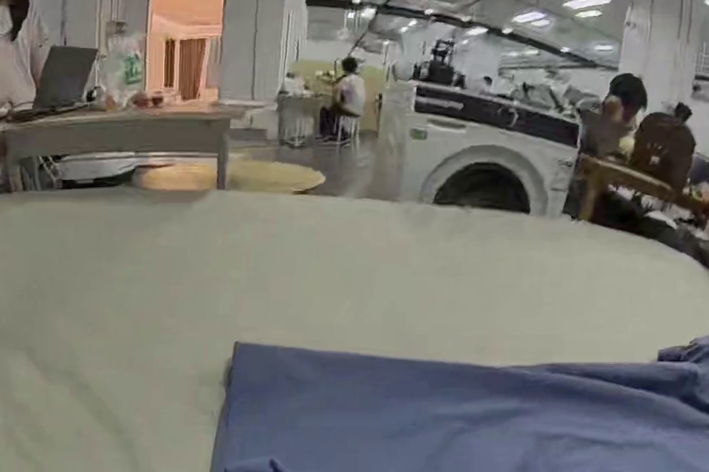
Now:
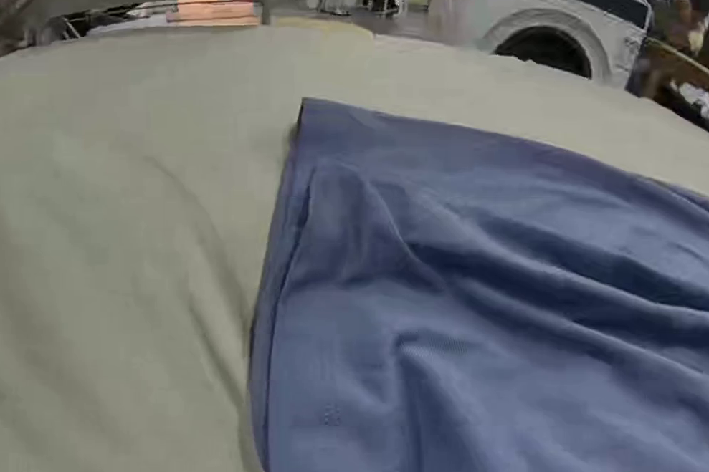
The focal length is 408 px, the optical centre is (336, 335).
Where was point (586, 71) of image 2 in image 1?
[524, 200]
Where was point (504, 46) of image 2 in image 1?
[443, 189]
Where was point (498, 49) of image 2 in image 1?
[437, 195]
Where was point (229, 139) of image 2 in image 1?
[172, 380]
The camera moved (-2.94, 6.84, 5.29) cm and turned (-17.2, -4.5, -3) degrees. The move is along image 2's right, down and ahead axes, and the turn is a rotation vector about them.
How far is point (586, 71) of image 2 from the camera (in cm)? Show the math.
Match in image 1: (524, 200)
Lens distortion: too large to triangulate
Depth by eye ≈ 92.7 cm
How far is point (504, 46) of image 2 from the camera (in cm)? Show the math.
Match in image 1: (443, 189)
Lens distortion: too large to triangulate
Depth by eye ≈ 92.3 cm
